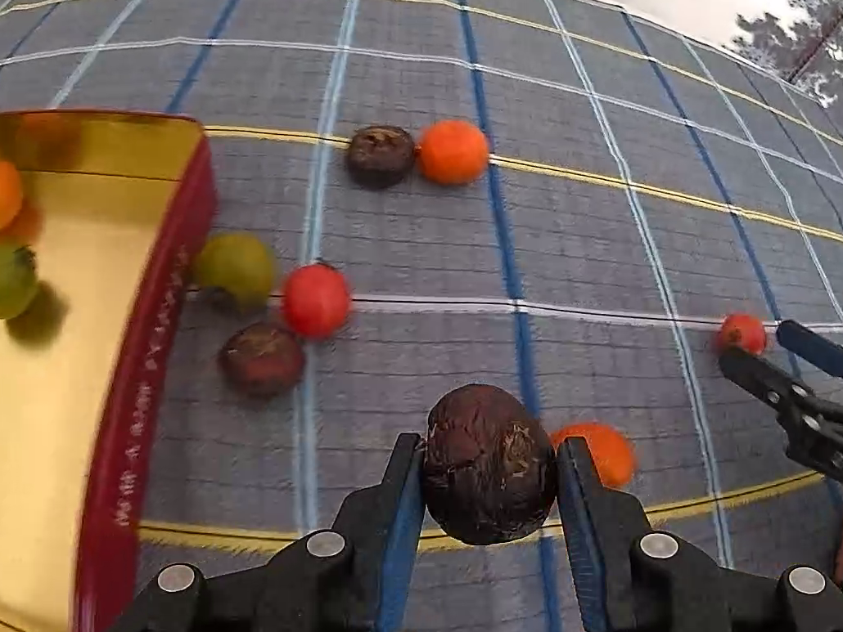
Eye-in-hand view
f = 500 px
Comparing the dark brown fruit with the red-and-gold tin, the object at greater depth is the red-and-gold tin.
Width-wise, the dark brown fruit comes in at 30 millimetres.
